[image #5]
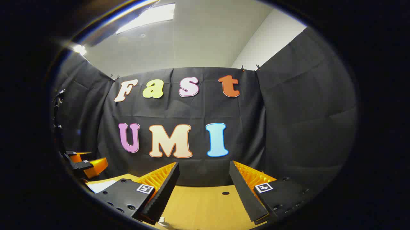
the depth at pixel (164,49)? 1.7 meters
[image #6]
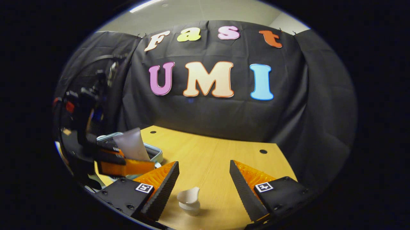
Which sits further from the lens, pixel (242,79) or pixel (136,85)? pixel (136,85)
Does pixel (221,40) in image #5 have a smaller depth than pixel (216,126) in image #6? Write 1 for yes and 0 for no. 0
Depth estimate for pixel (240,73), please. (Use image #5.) 1.0 meters
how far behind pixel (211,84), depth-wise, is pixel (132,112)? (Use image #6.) 0.2 meters
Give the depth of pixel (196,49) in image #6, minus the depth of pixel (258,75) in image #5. -0.3 meters
